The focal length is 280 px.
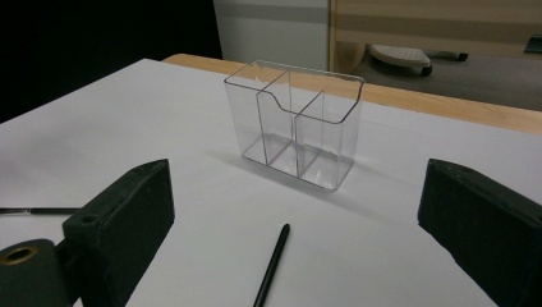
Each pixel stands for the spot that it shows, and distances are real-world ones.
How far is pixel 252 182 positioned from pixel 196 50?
153.7cm

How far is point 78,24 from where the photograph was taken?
43.11 inches

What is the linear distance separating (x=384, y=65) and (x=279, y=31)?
0.804 metres

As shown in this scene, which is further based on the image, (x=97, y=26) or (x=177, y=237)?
(x=97, y=26)

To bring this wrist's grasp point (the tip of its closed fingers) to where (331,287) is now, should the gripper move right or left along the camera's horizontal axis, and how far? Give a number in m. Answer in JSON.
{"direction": "right", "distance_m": 0.038}

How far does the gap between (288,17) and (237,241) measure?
149.3 centimetres

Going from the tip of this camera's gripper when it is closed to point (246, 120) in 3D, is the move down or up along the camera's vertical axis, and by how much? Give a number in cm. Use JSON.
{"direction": "up", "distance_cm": 4.1}

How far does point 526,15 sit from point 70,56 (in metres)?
1.770

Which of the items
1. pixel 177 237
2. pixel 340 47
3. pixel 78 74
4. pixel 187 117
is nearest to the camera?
pixel 177 237

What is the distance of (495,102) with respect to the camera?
1.441m

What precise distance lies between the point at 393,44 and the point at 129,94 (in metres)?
1.272

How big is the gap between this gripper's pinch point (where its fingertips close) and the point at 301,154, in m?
0.168

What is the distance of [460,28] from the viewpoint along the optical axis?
1.177 metres

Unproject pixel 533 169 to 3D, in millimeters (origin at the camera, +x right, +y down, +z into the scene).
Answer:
(270, 17, 283)

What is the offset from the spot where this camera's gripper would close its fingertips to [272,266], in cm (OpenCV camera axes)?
(-0.7, 8.7, 11.5)

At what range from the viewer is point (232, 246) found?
25.0 cm

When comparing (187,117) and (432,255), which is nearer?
(432,255)

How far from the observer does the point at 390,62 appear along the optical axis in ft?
5.767

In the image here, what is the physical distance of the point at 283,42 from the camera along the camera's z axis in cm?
160.0

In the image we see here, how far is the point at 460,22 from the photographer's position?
116.4 centimetres

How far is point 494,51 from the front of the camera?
115.5 centimetres

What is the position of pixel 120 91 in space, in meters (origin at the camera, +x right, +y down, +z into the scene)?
(-0.289, -0.119, 0.534)

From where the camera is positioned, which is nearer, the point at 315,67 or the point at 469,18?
the point at 469,18

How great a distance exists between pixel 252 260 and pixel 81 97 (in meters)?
0.498

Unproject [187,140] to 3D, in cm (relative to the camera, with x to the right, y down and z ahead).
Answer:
(-11.5, -1.8, 38.6)

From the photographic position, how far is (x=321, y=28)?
144.8 cm

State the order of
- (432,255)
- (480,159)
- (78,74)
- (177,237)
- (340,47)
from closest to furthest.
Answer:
(432,255), (177,237), (480,159), (78,74), (340,47)
